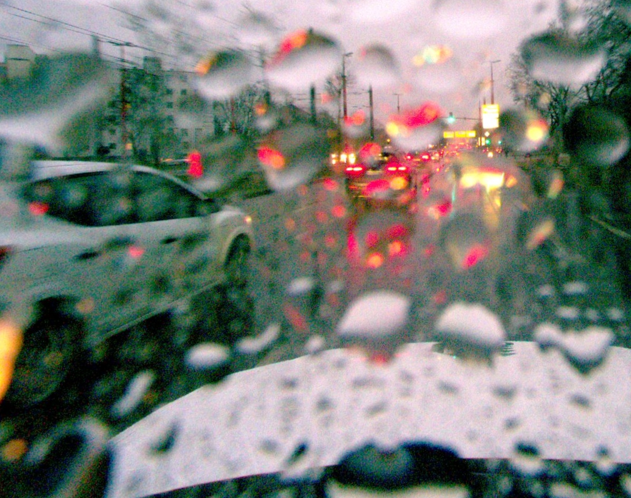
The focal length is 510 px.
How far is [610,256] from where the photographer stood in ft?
21.8

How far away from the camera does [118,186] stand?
449 cm

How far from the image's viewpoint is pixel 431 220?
1366 centimetres

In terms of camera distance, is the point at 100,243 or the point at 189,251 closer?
the point at 100,243

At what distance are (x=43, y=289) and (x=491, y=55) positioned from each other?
62938mm

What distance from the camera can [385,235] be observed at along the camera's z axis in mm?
13914

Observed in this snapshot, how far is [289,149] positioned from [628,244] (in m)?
23.7

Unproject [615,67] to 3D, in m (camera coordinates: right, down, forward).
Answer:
(13.17, -7.74, 19.56)

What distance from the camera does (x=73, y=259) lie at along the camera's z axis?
3.92 metres

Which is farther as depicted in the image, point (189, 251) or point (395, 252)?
point (395, 252)

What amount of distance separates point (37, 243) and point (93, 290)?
1.74ft

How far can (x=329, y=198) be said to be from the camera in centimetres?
1410

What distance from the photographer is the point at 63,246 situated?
384 centimetres

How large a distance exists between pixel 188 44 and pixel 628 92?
786 inches

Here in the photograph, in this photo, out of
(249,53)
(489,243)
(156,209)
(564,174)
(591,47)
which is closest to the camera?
(156,209)

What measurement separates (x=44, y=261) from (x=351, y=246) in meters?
10.8

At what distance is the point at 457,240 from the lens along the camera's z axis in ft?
208

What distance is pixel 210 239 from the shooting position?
18.1 feet

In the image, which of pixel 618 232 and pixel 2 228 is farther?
pixel 618 232

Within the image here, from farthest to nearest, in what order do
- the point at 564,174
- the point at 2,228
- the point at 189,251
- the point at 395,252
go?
1. the point at 564,174
2. the point at 395,252
3. the point at 189,251
4. the point at 2,228

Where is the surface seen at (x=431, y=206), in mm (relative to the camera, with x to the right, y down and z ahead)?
(3094, -1052, 13683)

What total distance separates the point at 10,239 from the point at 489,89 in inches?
2483

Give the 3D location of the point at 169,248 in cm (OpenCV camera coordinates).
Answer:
(-113, -4, 483)
